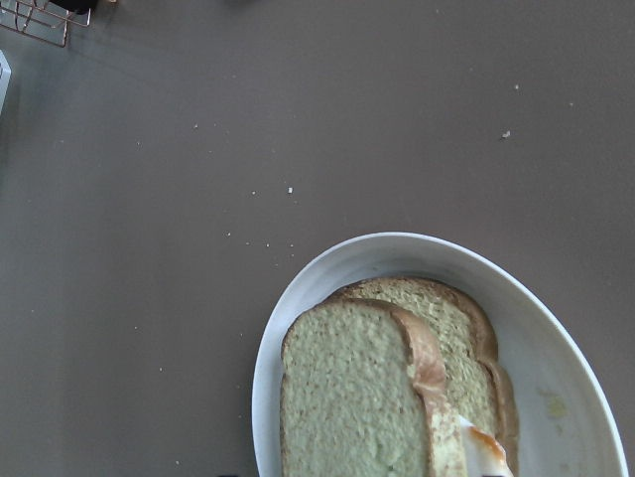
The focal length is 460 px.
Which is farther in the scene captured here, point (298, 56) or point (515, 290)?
point (298, 56)

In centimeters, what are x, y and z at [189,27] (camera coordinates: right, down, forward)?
(-12.3, -19.9, 43.5)

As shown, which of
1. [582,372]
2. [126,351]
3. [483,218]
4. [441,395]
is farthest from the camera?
[126,351]

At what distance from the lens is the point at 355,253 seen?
0.25 meters

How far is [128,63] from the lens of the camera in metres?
0.52

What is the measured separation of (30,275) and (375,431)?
2.289 ft

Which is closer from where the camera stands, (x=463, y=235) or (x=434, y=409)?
(x=434, y=409)

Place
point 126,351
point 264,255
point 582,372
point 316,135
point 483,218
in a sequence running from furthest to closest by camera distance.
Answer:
point 126,351 > point 264,255 > point 316,135 > point 483,218 > point 582,372

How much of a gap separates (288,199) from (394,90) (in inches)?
4.10

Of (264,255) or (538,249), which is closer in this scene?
(538,249)

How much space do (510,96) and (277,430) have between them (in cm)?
23.2

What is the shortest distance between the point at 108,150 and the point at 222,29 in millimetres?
234

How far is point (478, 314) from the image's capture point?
0.21m

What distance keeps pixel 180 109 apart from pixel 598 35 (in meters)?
0.35

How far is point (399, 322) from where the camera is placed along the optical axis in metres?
0.20

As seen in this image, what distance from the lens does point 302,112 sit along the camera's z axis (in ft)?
1.05

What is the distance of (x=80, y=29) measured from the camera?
641 mm

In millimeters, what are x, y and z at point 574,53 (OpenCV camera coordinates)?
(114, -82, 204)

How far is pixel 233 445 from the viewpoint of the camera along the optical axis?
0.34 meters

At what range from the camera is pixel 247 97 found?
0.36 metres

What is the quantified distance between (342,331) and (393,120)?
127 millimetres

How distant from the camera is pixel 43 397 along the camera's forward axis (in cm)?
63.2

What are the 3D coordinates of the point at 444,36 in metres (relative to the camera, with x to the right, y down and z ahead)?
(0.068, -0.109, 0.250)
